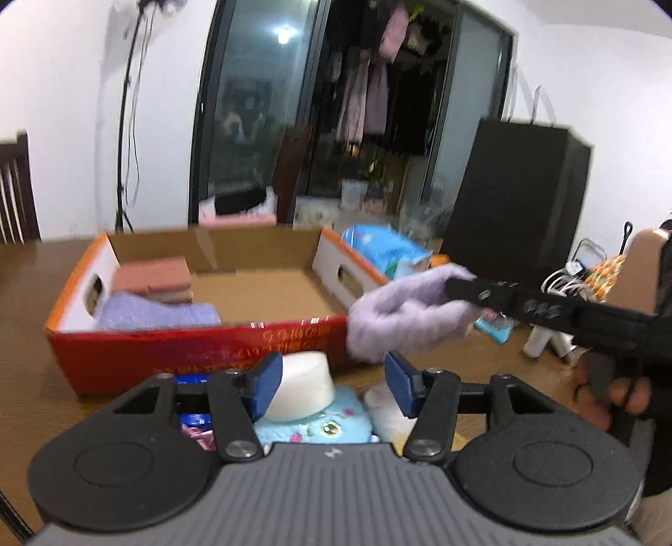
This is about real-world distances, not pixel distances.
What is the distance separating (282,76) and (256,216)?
0.92m

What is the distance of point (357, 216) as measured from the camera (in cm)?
333.5

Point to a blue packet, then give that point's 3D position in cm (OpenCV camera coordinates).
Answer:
(387, 252), at (8.0, -4.4, 47.4)

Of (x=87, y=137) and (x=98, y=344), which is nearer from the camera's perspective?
(x=98, y=344)

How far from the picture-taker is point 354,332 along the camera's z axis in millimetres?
237

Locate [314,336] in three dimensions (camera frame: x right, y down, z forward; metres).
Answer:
(-0.017, 0.045, 0.254)

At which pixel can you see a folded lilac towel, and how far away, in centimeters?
(156, 313), 26.6 centimeters

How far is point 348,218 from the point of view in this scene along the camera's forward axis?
3.18 meters

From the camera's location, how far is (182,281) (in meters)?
0.33

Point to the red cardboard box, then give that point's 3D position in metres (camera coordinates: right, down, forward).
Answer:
(202, 349), at (-0.099, 0.051, 0.216)

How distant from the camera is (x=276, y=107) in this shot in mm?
1678

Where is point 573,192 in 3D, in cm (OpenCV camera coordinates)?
(39.4, -14.6, 39.1)

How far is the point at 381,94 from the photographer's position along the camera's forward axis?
8.718 ft

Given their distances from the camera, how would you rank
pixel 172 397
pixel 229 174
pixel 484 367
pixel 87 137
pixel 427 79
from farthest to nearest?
pixel 427 79 → pixel 229 174 → pixel 87 137 → pixel 484 367 → pixel 172 397

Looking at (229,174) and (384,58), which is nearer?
(229,174)

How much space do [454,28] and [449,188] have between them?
1.34m

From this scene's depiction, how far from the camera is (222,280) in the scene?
0.41 metres

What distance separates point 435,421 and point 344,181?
3.67 meters

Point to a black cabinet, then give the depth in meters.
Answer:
(517, 198), 0.453 meters

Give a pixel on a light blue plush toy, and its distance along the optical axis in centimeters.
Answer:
[313, 424], 19.2 centimeters

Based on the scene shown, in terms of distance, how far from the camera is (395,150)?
3125 mm

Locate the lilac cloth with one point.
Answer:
(403, 315)

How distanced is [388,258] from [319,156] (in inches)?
125.07
